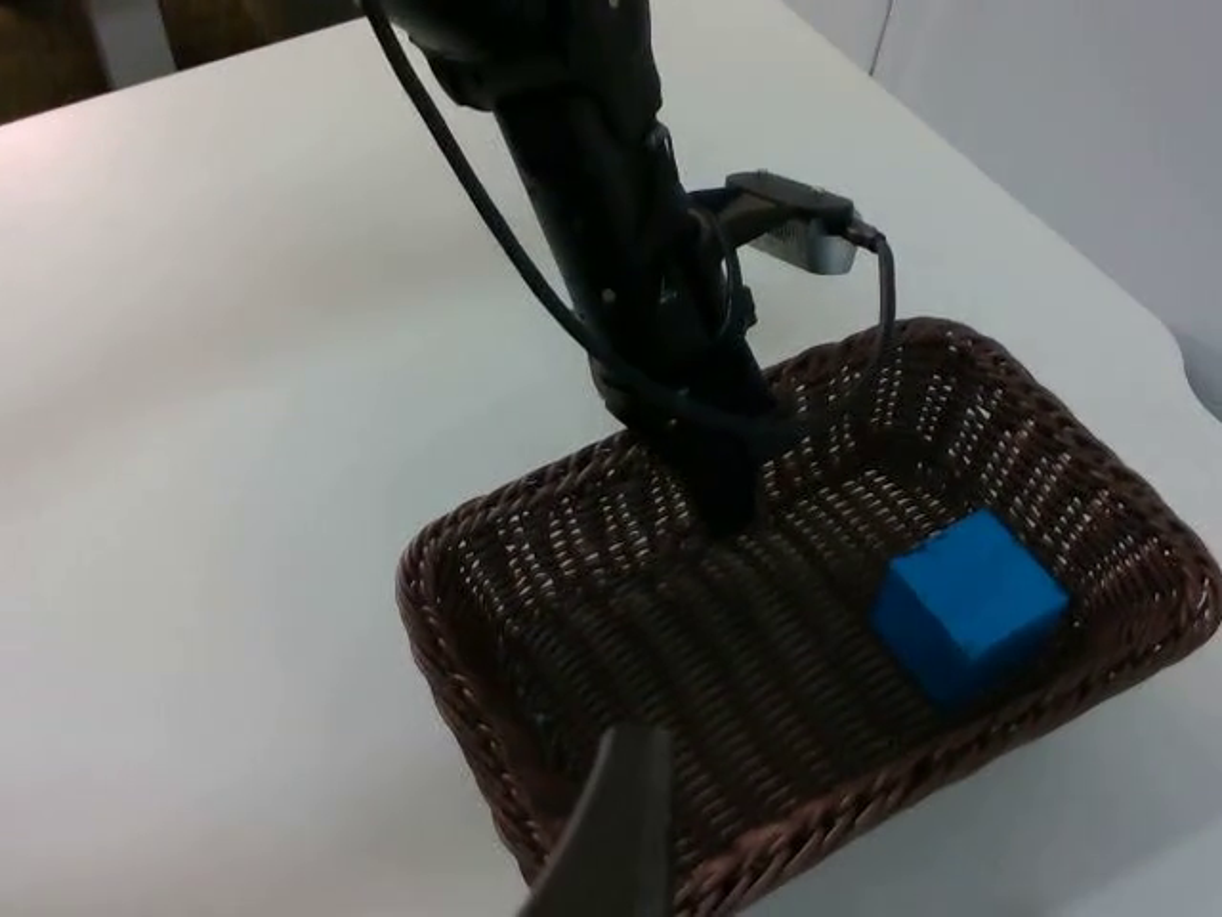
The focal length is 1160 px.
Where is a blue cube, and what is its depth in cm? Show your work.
Location: (969, 608)
Edge pixels: (900, 665), (1029, 551)
Apparent size = √((1029 − 900)² + (665 − 551)²) = 172 px
Physical size ≈ 7.2 cm
Distance = focal length × physical size ÷ apparent size = 1160 × 7.2 ÷ 172 = 48.6 cm
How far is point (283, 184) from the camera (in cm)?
68.2
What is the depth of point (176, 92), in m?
0.723
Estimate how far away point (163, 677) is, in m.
0.501
